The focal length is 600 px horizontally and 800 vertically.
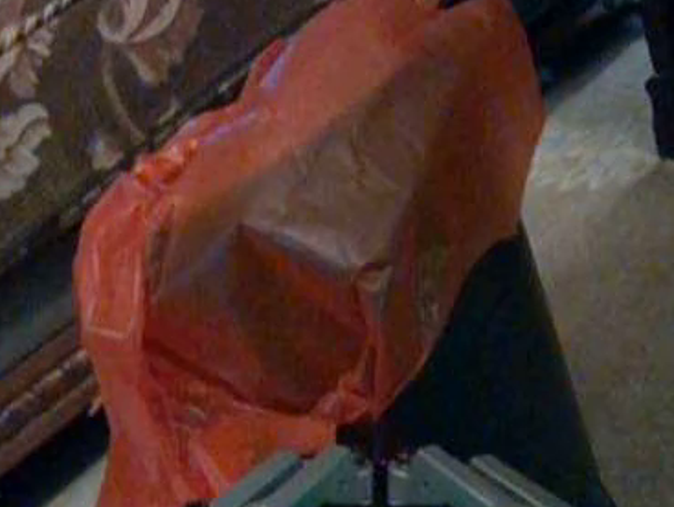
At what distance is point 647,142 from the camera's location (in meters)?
0.744

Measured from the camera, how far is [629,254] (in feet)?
1.930

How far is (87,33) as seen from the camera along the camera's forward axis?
2.298 ft

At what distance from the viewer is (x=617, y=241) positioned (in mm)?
615

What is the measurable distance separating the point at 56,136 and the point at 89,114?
0.041 metres

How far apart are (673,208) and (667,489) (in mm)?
306

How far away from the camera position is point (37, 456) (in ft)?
3.248

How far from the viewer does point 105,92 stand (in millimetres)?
703

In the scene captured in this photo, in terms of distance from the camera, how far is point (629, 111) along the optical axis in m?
0.839

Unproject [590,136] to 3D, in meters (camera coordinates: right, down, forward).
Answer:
(0.362, -0.125, 0.845)

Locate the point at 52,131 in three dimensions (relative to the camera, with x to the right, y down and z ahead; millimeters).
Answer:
(-326, -105, 685)

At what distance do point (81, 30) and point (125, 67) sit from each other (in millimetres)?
58

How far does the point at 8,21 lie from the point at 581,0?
0.650 metres

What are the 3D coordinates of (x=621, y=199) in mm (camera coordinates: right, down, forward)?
(324, -46, 673)

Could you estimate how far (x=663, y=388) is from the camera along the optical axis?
0.438 meters

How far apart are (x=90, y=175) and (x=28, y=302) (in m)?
0.169

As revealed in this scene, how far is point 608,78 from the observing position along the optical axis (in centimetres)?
98.0
